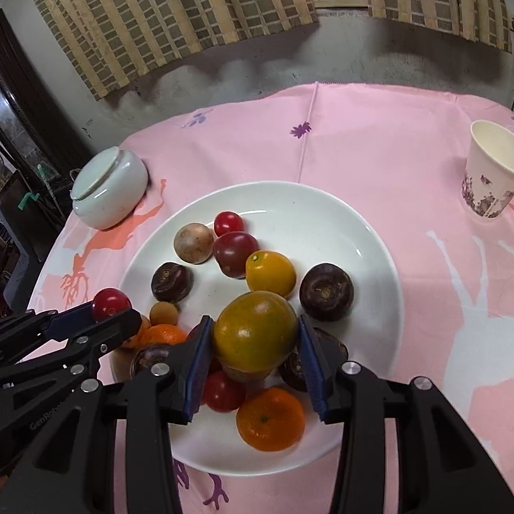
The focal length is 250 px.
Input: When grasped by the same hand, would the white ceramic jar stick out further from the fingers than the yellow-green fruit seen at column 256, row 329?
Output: yes
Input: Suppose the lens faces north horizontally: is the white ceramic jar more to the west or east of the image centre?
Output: west
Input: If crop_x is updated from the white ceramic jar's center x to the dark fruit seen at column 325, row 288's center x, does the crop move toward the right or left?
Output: right
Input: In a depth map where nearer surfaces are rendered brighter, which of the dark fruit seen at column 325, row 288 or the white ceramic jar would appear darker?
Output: the white ceramic jar
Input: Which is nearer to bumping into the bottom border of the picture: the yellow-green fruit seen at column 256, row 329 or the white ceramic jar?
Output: the yellow-green fruit
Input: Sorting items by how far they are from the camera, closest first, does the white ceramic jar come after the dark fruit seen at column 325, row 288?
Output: yes
